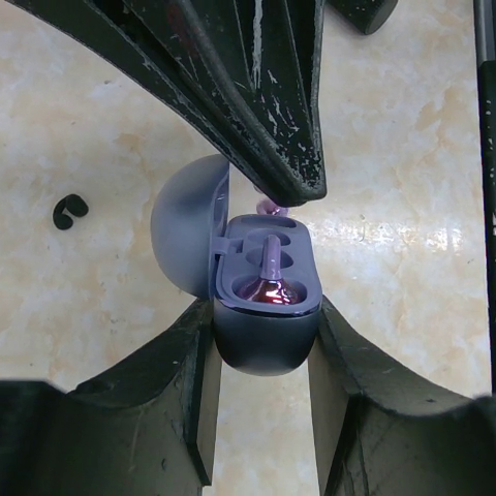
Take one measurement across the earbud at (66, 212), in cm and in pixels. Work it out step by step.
True size ≈ 2.7 cm
Endpoints: (54, 223), (83, 199)
Apparent size = √((83 - 54)² + (223 - 199)²) = 38 px
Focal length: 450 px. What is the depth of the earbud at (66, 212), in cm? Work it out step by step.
Distance from the camera = focal length · true size / apparent size = 450 · 2.7 / 38 = 32.0 cm
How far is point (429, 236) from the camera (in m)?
0.334
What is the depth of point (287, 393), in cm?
30.2
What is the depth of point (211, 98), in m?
0.112
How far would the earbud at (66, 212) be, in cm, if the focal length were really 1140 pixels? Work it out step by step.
Distance from the camera = focal length · true size / apparent size = 1140 · 2.7 / 38 = 81.0 cm
